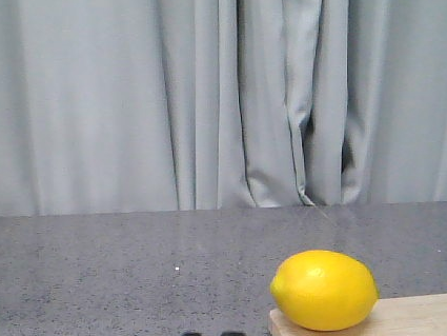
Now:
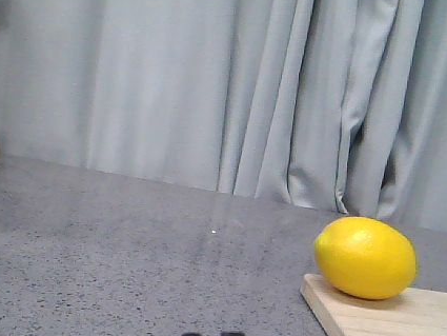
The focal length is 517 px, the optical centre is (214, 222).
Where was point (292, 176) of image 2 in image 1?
[252, 178]
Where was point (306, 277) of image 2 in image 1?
[271, 315]
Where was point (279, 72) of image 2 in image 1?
[215, 80]
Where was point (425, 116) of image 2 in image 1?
[372, 94]
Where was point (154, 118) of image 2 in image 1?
[98, 151]
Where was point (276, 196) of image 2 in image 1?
[239, 202]
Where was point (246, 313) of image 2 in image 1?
out of view
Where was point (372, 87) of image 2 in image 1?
[313, 77]
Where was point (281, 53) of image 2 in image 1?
[213, 61]
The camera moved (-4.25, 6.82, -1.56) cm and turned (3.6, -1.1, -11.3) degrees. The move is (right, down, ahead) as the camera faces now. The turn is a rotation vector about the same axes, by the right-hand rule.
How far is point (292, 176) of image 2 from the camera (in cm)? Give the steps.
Same point in image 1: (252, 178)
Lens distortion: small
Without the rotation = (252, 178) rotated by (-3.6, 1.1, 11.3) degrees = (267, 220)
Shift in y = 220 − 176 = 44 px
Pixels from centre = 220 − 222 = -2 px
Depth = (focal length × move down − pixels from centre × move ahead) ÷ shift = (517 × 6.82 − (-2) × (-1.56)) ÷ 44 = (3525.94 − 3.12) ÷ 44 = 3522.82 ÷ 44 = 80.1 cm
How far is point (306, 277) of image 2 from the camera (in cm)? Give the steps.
Same point in image 1: (271, 315)
Lens distortion: small
Without the rotation = (271, 315) rotated by (-3.6, 1.1, 11.3) degrees = (259, 360)
Shift in y = 360 − 277 = 83 px
Pixels from centre = 360 − 222 = 138 px
Depth = (focal length × move down − pixels from centre × move ahead) ÷ shift = (517 × 6.82 − 138 × (-1.56)) ÷ 83 = (3525.94 − (-215.28)) ÷ 83 = 3741.22 ÷ 83 = 45.1 cm
